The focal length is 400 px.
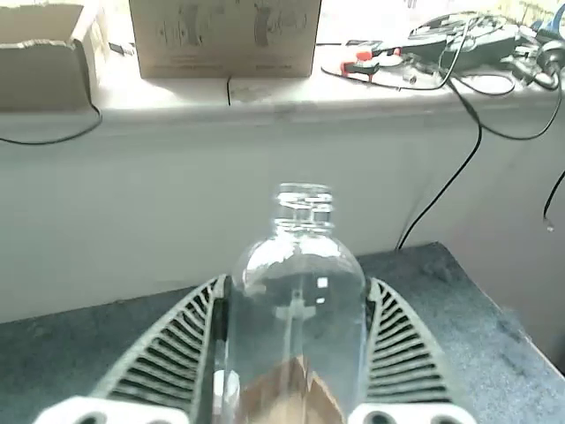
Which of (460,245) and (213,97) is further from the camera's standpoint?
(460,245)

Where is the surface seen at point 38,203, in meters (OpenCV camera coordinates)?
(-0.257, -0.009, 0.404)

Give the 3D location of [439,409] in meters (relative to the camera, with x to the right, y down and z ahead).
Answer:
(0.028, 0.037, 0.075)

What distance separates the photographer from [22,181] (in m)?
0.38

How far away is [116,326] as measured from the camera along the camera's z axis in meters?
0.48

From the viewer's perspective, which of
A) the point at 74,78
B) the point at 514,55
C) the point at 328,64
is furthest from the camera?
the point at 514,55

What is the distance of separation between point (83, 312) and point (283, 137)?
0.33 m

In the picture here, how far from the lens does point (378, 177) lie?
53.9 cm

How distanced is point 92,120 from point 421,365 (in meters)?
0.35

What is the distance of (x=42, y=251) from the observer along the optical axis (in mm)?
439

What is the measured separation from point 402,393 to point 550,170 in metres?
0.69

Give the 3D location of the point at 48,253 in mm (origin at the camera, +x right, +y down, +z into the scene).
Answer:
(-270, 46, 443)

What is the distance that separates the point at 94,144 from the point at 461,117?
43.2 cm

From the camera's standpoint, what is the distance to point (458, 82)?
1.532ft

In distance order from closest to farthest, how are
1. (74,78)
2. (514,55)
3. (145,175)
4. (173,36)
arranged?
1. (74,78)
2. (173,36)
3. (145,175)
4. (514,55)

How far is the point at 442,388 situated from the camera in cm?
8.6

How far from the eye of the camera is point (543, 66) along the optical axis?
0.51 metres

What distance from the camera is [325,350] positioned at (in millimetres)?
120

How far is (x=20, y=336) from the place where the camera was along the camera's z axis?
0.47 m

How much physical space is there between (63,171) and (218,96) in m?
0.17

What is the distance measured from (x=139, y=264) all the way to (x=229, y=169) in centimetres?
16.8

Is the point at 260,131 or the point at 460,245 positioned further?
the point at 460,245

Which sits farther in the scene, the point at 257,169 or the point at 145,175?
the point at 257,169
